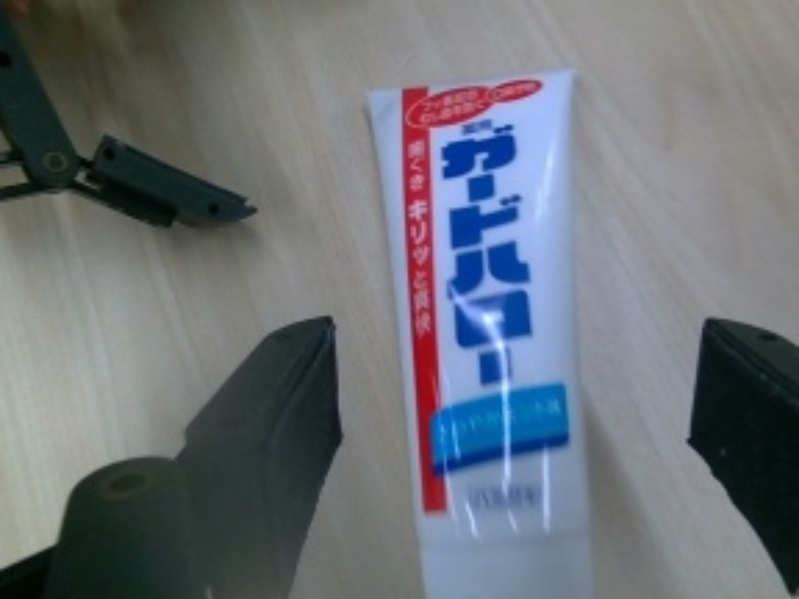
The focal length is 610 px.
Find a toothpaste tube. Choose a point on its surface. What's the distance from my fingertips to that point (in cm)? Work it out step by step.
Where the fingertips would meet: pixel (510, 356), depth ≈ 11.2 cm
Toothpaste tube: pixel (473, 137), depth ≈ 16.4 cm
Ahead = object depth − fingertip depth = 16.4 − 11.2 = 5.2 cm
Right of the fingertips ≈ -0.6 cm
Down from the fingertips ≈ -5.6 cm
Distance = √(ahead² + right² + down²) = √(5.2² + (-0.6)² + (-5.6)²) = 7.7 cm
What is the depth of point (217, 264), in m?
0.19
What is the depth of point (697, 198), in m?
0.18
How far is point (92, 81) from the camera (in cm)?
20.4
